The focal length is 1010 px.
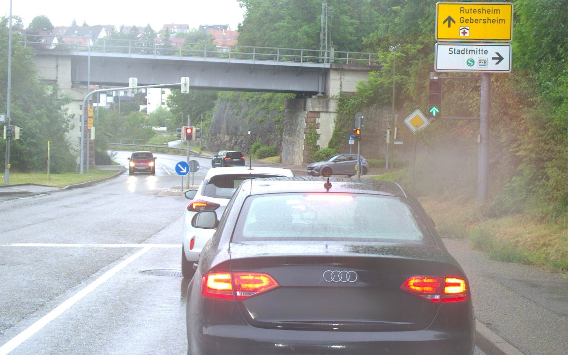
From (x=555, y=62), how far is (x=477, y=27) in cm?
175

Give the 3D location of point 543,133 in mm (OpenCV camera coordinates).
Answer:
(5228, -806, 20251)

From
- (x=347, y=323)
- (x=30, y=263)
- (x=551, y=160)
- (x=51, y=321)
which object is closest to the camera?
(x=347, y=323)

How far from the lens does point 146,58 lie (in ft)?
257

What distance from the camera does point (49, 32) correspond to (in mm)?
75442

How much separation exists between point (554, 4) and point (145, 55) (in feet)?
193

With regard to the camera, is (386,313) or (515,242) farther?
(515,242)

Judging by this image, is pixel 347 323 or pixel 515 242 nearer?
pixel 347 323

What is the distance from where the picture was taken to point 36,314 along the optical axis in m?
9.78

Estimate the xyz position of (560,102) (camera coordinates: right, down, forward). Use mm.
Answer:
(5280, -1348, 19221)

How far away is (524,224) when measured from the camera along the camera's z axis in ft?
62.7

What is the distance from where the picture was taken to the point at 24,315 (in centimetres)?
974

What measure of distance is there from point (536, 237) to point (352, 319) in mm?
12112

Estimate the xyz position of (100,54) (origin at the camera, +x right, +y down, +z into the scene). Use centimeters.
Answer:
(-1365, -895, 7628)

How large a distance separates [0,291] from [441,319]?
7.19m

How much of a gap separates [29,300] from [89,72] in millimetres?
68421

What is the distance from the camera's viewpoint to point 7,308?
10.2 meters

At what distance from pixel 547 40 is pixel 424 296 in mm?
19606

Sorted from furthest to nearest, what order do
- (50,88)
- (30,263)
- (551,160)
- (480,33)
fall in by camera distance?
(50,88), (480,33), (551,160), (30,263)

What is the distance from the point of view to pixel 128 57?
77.9 meters

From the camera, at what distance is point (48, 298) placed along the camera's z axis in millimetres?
11038

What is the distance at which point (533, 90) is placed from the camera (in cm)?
2305

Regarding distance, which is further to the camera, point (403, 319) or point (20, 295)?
point (20, 295)
